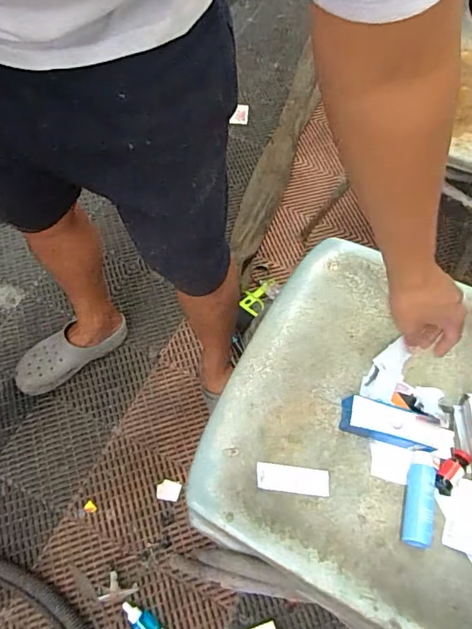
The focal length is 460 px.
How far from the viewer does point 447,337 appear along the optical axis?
58.0cm

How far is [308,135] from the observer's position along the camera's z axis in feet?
5.072

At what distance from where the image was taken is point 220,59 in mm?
490

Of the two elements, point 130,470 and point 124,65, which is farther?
point 130,470

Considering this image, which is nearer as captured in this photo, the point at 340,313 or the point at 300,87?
the point at 340,313

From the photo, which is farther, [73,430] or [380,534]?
[73,430]

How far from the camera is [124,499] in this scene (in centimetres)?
100.6

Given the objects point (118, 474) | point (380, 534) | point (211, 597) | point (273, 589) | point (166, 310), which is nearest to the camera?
point (380, 534)

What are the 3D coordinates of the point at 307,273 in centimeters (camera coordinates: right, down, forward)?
(10.8, -6.3, 70.4)

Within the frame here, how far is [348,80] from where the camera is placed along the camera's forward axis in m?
0.314

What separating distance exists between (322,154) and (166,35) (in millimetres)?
1156

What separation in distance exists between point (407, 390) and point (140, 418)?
0.660 m

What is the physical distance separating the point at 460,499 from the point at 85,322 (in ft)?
2.626

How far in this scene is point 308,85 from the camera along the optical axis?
1664mm

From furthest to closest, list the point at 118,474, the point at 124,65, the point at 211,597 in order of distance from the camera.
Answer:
1. the point at 118,474
2. the point at 211,597
3. the point at 124,65

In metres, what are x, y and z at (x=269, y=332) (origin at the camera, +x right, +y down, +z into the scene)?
(0.047, 0.026, 0.649)

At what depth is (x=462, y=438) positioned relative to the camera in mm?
614

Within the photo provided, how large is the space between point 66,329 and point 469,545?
89.0 cm

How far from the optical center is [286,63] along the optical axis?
167.8cm

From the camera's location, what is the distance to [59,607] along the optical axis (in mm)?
874

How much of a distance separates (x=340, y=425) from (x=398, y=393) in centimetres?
9.4

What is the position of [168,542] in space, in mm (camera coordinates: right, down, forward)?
(-141, 477, 962)

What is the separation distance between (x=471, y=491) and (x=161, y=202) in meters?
0.520
